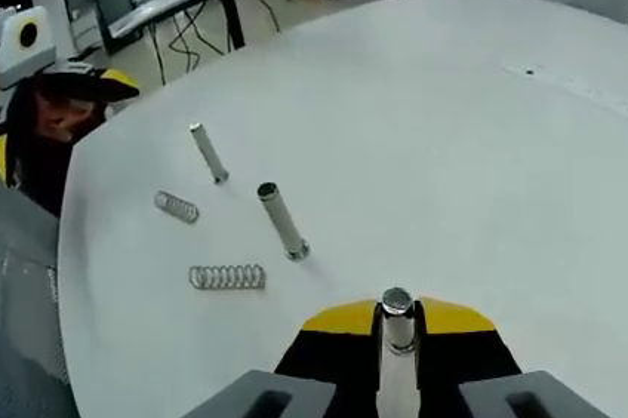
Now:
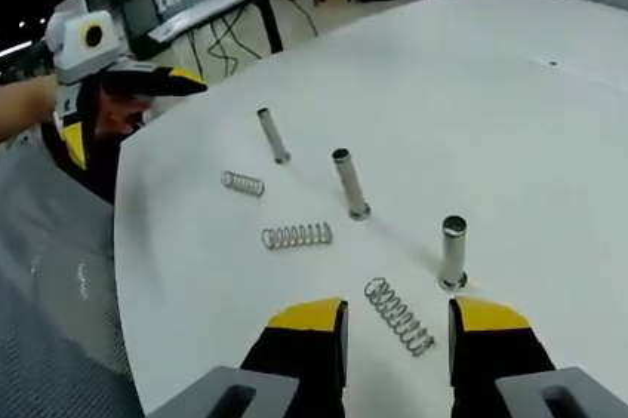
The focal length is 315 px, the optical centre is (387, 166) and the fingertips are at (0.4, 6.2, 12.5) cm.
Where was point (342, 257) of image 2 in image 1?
[276, 304]
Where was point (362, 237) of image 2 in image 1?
[298, 281]
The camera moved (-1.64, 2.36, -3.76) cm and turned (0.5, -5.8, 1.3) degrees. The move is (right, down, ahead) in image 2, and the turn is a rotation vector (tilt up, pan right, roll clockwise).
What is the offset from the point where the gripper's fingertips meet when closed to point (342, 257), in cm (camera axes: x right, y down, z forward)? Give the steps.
In image 1: (276, 304)
Lens distortion: too large to triangulate
Depth ≈ 20.6 cm
Right of the camera ≈ -3.0 cm
Down from the camera ≈ 6.2 cm
From the fingertips = (right, down, depth) - fingertips = (-3.0, 6.2, 20.6) - (0.4, 6.2, 12.5) = (-3.4, 0.0, 8.1) cm
Would closing now pinch that exact spot? no
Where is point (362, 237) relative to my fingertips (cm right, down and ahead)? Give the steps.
In image 1: (298, 281)
Lens distortion: too large to triangulate
Depth ≈ 21.7 cm
Right of the camera = (x - centre x) · depth / focal length = (362 - 387) · 21.7 / 315 = -1.7 cm
Down from the camera = (y - centre y) · depth / focal length = (237 - 166) · 21.7 / 315 = 4.9 cm
From the fingertips = (right, down, depth) - fingertips = (-1.7, 4.9, 21.7) - (0.4, 6.2, 12.5) = (-2.1, -1.3, 9.2) cm
Would closing now pinch that exact spot? no
